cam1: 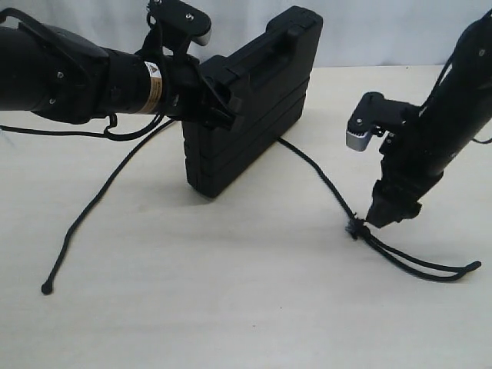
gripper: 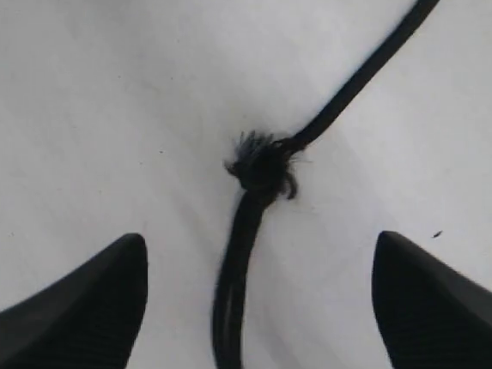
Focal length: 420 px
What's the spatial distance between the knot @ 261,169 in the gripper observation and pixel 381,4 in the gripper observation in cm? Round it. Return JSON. {"result_cm": 9}
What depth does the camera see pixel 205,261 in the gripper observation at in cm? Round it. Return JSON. {"result_cm": 21}
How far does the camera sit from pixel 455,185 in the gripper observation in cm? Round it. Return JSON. {"result_cm": 20}
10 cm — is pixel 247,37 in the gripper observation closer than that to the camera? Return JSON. {"result": false}
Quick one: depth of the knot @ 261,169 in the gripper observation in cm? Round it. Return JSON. {"result_cm": 20}
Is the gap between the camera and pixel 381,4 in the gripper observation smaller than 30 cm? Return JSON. {"result": true}
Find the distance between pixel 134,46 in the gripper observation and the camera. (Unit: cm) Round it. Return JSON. {"result_cm": 19}
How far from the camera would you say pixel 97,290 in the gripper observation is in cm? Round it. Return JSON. {"result_cm": 9}
